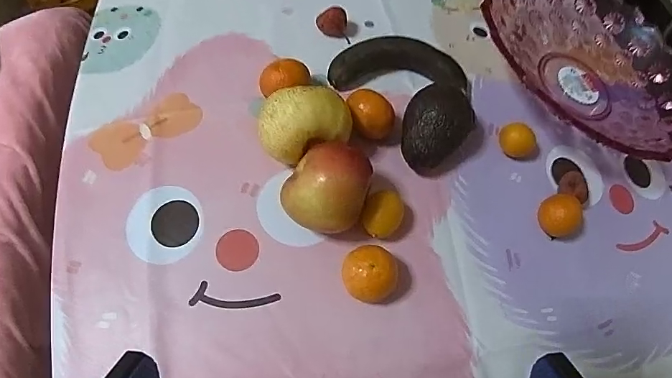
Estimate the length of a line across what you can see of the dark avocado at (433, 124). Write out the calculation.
Real size ≈ 5.4 cm
Edges: (410, 101), (457, 149)
Apparent size = sqrt((457 - 410)^2 + (149 - 101)^2) = 67 px
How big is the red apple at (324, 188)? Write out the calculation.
Real size ≈ 6.4 cm
Edges: (311, 229), (340, 142)
Apparent size = sqrt((340 - 311)^2 + (229 - 142)^2) = 92 px
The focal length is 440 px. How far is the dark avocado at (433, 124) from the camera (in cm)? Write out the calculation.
Distance from the camera = focal length * real size / apparent size = 440 * 5.4 / 67 = 35.5 cm
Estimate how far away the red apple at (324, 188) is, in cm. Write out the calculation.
Distance from the camera = focal length * real size / apparent size = 440 * 6.4 / 92 = 30.6 cm
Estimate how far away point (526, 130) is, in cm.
35.9
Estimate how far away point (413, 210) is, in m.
0.35
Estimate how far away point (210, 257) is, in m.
0.33
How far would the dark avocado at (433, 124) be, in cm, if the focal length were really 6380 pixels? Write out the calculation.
Distance from the camera = focal length * real size / apparent size = 6380 * 5.4 / 67 = 514.2 cm
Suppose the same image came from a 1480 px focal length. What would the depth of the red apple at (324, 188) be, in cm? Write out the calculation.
Distance from the camera = focal length * real size / apparent size = 1480 * 6.4 / 92 = 103.0 cm
